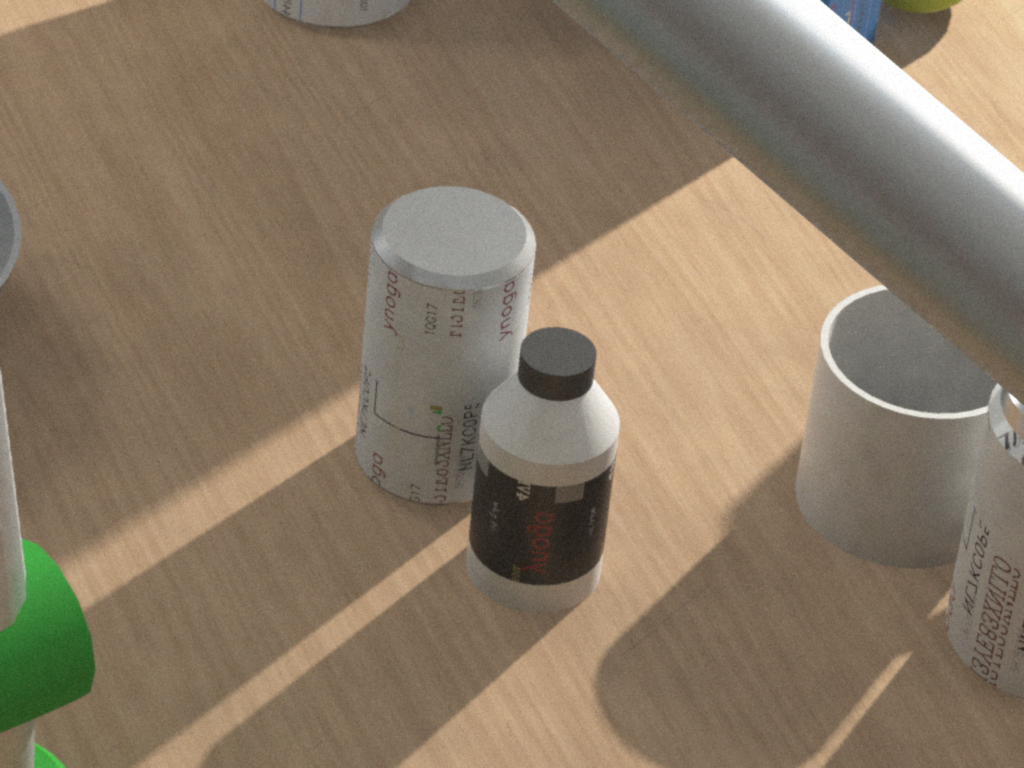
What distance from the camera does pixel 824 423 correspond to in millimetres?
1685

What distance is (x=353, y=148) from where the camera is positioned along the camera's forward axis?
189.2cm

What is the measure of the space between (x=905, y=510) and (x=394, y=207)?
0.242 metres

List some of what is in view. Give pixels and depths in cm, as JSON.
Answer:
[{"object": "bottle", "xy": [543, 478], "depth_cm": 161.8}]

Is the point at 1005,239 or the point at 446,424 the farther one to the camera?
the point at 446,424

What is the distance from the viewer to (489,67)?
1.950 meters

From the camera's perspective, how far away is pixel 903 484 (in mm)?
1674

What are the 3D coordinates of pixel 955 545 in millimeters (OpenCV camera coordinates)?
(183, 67, 1701)

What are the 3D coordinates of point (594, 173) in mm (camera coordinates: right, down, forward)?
(38, -97, 1893)

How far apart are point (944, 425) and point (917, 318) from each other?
0.276 feet

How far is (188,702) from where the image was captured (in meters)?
1.608

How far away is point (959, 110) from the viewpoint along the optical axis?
6.413 feet

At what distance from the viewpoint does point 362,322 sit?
1796 mm

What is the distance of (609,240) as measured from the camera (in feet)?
6.087

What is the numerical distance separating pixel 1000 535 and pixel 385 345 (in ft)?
0.849

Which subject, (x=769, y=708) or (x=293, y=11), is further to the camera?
(x=293, y=11)

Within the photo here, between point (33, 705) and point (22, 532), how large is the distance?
0.753 ft

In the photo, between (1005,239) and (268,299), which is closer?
(1005,239)
